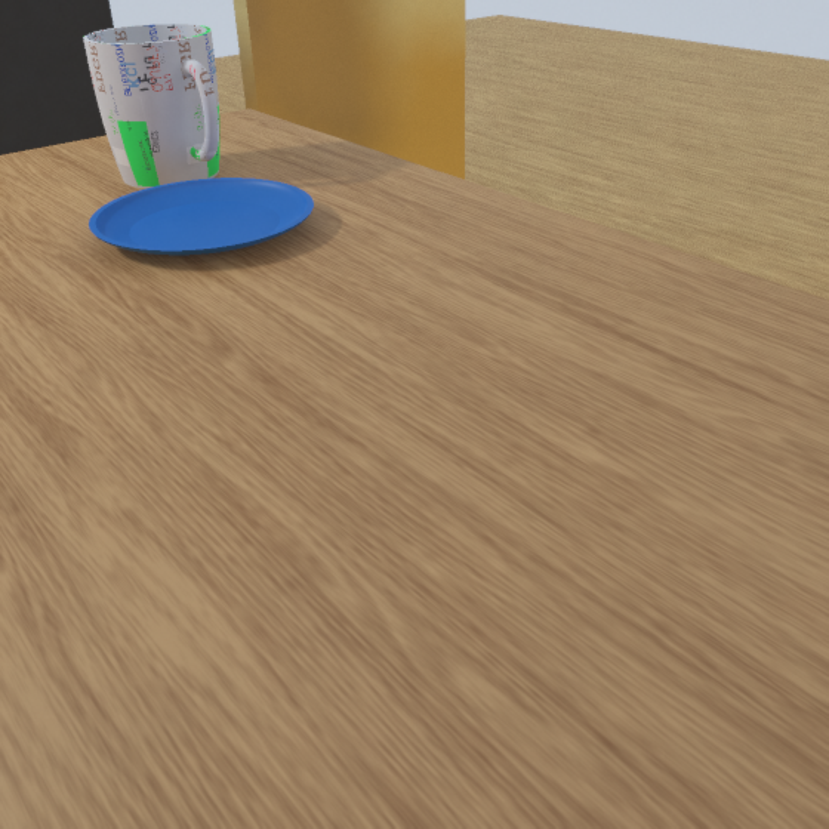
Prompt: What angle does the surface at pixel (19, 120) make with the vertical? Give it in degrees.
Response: 0

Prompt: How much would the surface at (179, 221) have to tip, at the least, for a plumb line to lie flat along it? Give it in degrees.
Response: 90

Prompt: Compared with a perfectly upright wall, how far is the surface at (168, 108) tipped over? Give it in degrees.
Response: 3

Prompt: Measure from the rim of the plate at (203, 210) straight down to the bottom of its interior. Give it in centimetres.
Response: 1.0

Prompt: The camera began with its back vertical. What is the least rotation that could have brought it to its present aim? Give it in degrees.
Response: 31

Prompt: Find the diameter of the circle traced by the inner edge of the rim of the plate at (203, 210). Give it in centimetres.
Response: 13.3

